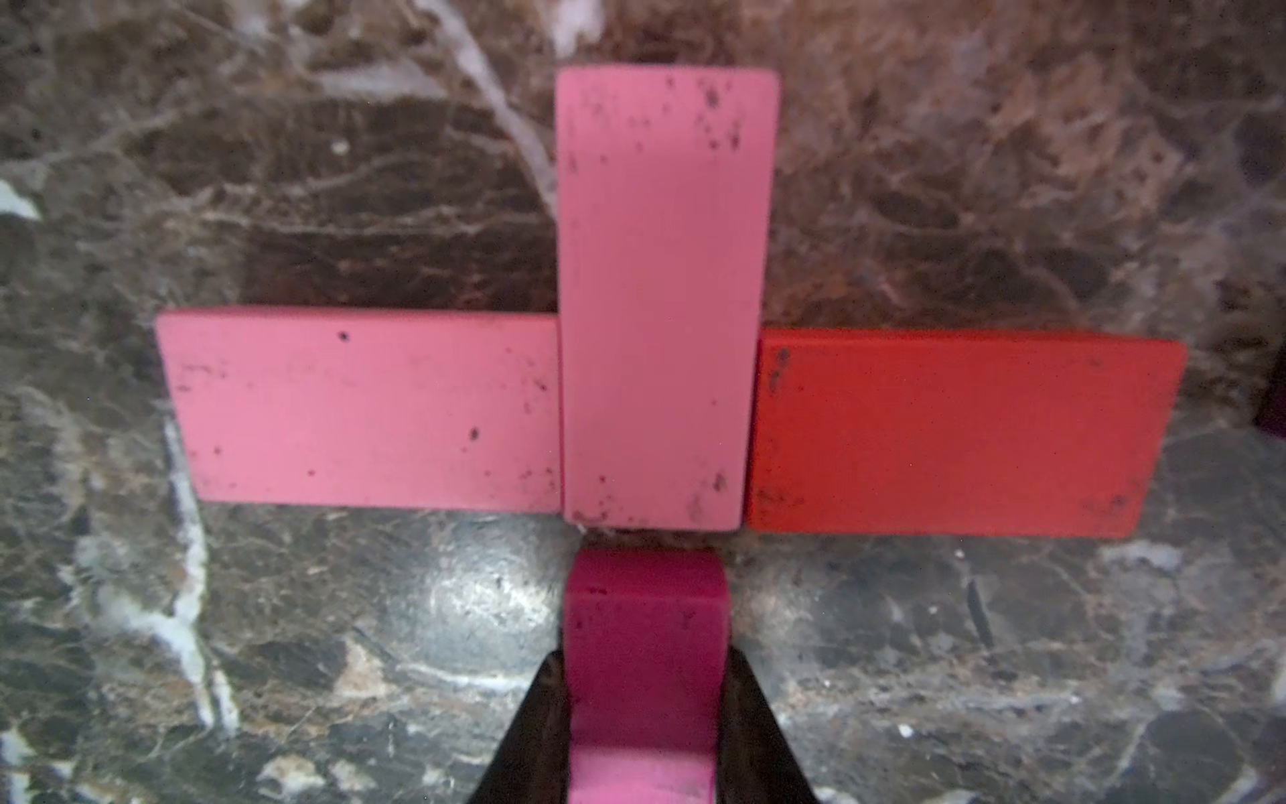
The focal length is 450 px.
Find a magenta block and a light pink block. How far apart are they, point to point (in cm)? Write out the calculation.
Magenta block: at (644, 606), depth ≈ 7.7 cm
Light pink block: at (664, 292), depth ≈ 6.3 cm
Difference in the image plane ≈ 4.7 cm
Depth difference = 7.7 - 6.3 = 1.4 cm
Total distance = √(difference in the image plane² + depth difference²) = √(4.7² + 1.4²) = 4.9 cm
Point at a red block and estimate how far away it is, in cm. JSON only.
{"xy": [961, 436], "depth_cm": 6.8}
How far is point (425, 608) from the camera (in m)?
0.10
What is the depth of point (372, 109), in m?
0.07
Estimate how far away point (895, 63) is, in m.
0.07
